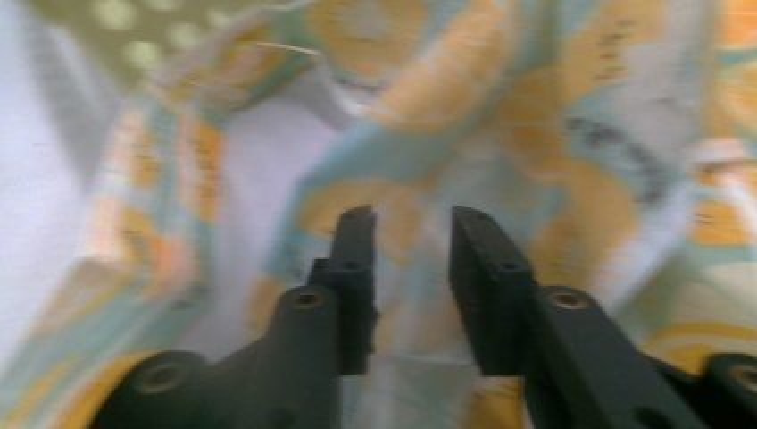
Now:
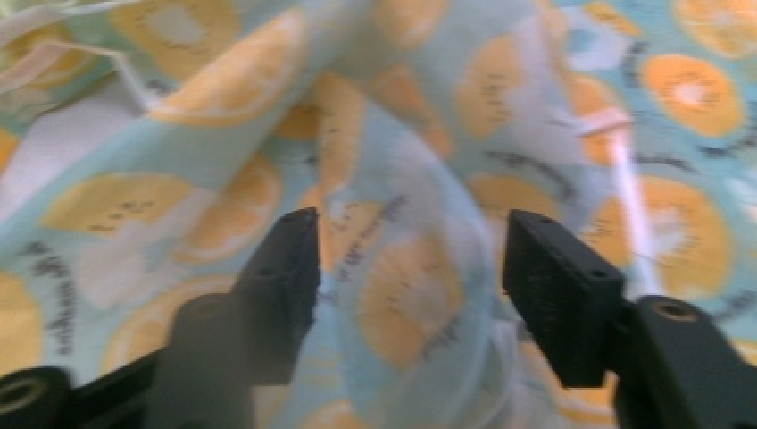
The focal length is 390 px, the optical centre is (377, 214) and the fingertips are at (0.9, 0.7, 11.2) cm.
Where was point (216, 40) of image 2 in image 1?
[401, 31]
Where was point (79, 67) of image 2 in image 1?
[271, 62]
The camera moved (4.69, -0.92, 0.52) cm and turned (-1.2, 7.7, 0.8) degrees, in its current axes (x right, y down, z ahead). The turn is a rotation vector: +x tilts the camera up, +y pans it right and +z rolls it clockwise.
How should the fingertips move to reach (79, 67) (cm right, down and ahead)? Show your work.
Same point in image 1: (271, 62)
Lens distortion: small
Corrected for the turn = (271, 62) rotated by (1.2, -7.7, -0.8) degrees = (209, 47)
Disparity in x = 209 - 79 = 130 px
Pixels from centre = 209 - 377 = -168 px
Depth = (focal length * move right - pixels from centre * move ahead) / disparity = (390 * 4.69 - (-168) * 0.52) / 130 = (1829.1 - (-87.36)) / 130 = 1916.46 / 130 = 14.7 cm
Right of the camera: about -11.4 cm
Down from the camera: about -5.6 cm
From the fingertips = (right, down, depth) - fingertips = (-11.4, -5.6, 14.7) - (0.9, 0.7, 11.2) = (-12.3, -6.3, 3.5) cm
Would the fingertips close on that exact spot? no
